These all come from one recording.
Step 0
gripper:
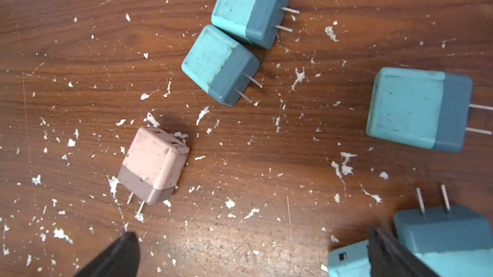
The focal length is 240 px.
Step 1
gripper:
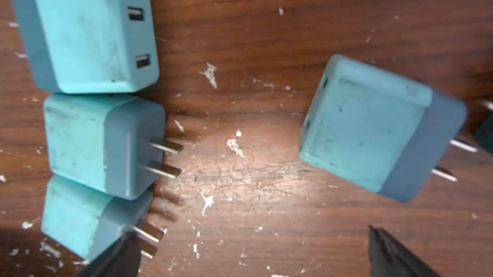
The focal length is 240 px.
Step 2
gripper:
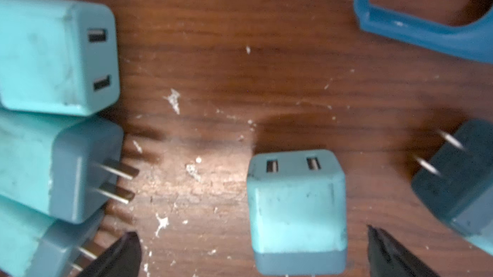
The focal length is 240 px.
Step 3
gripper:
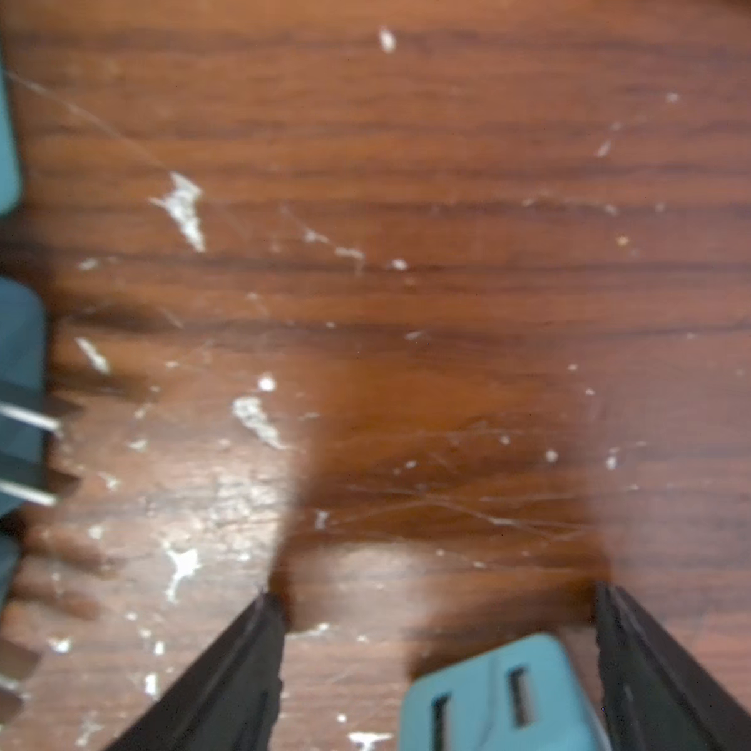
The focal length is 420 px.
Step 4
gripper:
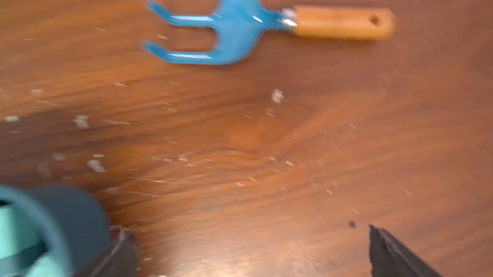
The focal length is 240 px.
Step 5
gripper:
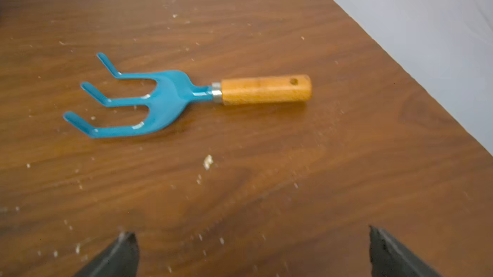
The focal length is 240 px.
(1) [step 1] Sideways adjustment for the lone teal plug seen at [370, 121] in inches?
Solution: 1.8 in right
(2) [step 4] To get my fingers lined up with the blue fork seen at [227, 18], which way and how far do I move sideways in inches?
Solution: 0.6 in left
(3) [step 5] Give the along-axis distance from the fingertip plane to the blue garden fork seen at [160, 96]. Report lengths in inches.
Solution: 5.3 in
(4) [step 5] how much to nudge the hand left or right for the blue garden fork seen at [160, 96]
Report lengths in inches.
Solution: 3.0 in left
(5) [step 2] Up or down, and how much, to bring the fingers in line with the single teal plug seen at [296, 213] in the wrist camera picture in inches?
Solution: 0.5 in up
